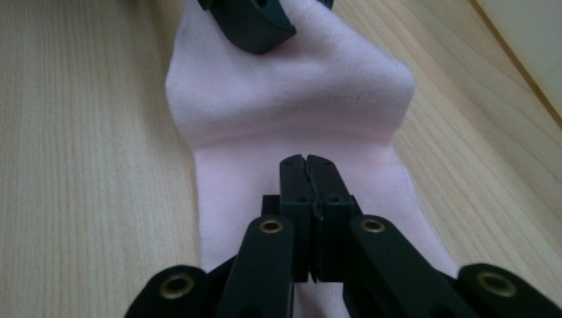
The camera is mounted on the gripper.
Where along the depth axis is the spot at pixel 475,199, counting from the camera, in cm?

11.9

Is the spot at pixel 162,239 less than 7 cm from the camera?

no

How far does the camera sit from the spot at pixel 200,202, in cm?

10.6

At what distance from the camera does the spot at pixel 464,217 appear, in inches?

4.5

